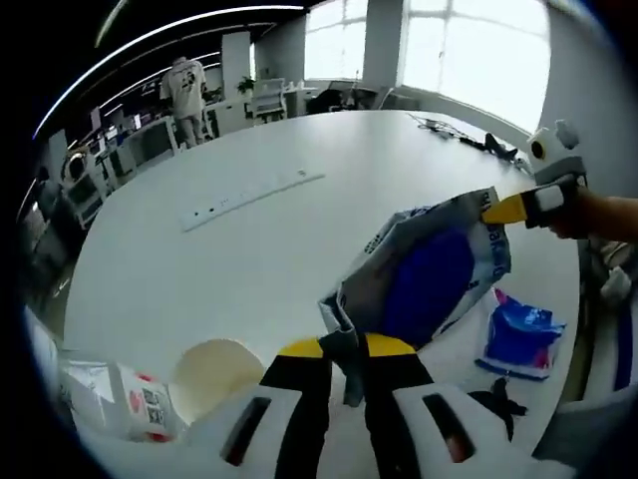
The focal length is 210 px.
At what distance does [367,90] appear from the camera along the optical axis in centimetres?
196.7

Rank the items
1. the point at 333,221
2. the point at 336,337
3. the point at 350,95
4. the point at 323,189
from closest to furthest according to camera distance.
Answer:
the point at 336,337 → the point at 333,221 → the point at 323,189 → the point at 350,95

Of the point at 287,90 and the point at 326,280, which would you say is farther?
the point at 287,90

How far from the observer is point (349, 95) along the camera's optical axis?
206.9 cm

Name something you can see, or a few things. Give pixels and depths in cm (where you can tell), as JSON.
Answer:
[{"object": "white table", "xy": [250, 260], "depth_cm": 25.4}, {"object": "cream bowl", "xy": [215, 369], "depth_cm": 9.5}, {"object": "person", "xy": [185, 85]}, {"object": "blue packet", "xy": [520, 333]}, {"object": "long white strip", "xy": [250, 196], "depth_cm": 35.9}, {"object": "labelled plastic bottle", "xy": [135, 404]}]

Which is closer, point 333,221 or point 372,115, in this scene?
point 333,221

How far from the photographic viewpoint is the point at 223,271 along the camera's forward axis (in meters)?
0.240

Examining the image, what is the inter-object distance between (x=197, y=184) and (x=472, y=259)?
54.0 centimetres

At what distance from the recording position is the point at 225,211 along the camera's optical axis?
329 millimetres

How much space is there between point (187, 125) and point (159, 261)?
2.296 metres

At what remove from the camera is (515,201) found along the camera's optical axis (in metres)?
0.141

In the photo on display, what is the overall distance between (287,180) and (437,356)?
0.386 metres

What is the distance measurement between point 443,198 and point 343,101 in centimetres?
232.1

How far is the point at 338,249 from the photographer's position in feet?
0.889

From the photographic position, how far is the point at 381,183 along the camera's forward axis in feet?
1.307

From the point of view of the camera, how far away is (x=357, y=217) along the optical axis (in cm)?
31.9

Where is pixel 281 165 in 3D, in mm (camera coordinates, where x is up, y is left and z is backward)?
(187, 135, -450)

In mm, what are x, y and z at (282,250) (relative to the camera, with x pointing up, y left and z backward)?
(-6, 74, -268)
